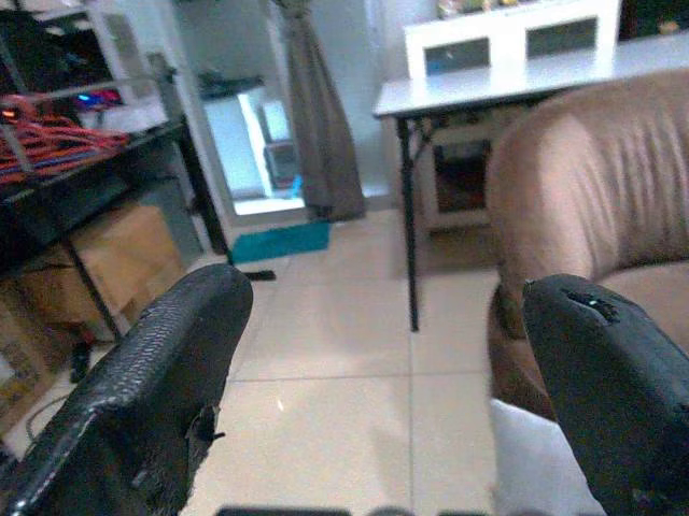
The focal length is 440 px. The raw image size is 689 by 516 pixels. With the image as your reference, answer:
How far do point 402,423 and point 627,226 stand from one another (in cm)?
69.2

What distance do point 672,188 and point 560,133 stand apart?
0.254 meters

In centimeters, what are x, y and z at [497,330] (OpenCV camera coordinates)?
(30.0, 14.7, 88.0)

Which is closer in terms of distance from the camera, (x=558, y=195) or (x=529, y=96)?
(x=558, y=195)

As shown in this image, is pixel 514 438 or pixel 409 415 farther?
pixel 409 415

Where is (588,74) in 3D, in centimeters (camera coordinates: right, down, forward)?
(60.6, -46.2, 110.4)

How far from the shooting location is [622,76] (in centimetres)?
101.1

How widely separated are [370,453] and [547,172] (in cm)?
75.1

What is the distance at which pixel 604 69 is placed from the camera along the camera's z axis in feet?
3.706

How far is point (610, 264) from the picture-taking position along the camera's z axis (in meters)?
0.901

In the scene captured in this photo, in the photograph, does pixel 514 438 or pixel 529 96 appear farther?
pixel 529 96

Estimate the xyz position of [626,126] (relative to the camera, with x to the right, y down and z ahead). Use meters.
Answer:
(0.554, -0.262, 0.873)

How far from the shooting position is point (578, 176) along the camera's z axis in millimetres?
825

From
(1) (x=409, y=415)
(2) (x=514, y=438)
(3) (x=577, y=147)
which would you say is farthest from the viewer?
(1) (x=409, y=415)

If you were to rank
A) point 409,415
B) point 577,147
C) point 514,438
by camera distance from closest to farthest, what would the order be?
point 514,438
point 577,147
point 409,415

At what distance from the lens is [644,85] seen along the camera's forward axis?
893 millimetres

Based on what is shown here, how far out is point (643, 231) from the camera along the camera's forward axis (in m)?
0.883

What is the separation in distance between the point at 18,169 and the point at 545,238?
1.210 metres

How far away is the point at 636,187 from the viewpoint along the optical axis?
868mm

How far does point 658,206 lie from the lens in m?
0.872

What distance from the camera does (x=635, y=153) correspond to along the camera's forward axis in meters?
0.867

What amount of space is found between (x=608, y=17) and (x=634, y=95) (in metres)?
0.799

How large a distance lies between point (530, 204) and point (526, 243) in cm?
6.9
